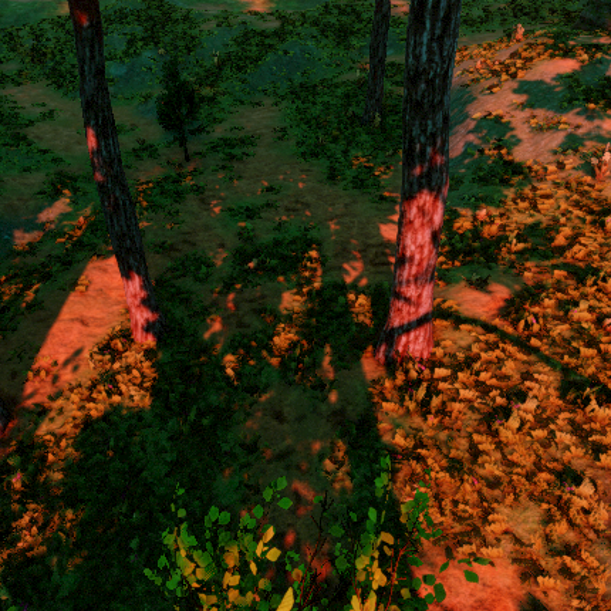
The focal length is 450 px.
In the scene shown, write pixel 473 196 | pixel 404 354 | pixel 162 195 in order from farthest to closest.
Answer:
pixel 162 195 > pixel 473 196 > pixel 404 354

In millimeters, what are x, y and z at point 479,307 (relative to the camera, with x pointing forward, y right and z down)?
(10404, 3777, 95)

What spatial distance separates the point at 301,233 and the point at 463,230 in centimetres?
465

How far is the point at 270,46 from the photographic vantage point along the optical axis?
26755 millimetres

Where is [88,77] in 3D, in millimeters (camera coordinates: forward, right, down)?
(7531, -3605, -3738)

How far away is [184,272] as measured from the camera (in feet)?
42.0

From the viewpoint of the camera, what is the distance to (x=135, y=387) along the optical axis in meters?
9.25

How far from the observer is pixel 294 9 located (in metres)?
34.2

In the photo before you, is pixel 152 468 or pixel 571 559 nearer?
pixel 571 559

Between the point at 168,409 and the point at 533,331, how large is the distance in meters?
7.49

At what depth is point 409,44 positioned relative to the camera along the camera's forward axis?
22.0 feet

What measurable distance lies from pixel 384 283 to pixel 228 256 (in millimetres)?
4547

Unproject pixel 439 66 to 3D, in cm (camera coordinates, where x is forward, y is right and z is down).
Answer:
(668, 180, -324)

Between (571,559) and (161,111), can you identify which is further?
(161,111)

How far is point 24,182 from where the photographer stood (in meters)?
15.8

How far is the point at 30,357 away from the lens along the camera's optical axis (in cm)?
982

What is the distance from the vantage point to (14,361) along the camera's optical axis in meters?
9.70

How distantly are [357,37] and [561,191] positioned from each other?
63.3ft

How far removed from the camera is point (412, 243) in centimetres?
810

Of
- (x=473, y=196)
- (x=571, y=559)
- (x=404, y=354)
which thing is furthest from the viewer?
(x=473, y=196)

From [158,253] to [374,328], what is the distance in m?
6.89

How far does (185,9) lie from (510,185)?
2787 centimetres

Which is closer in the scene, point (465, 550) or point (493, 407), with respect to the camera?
point (465, 550)
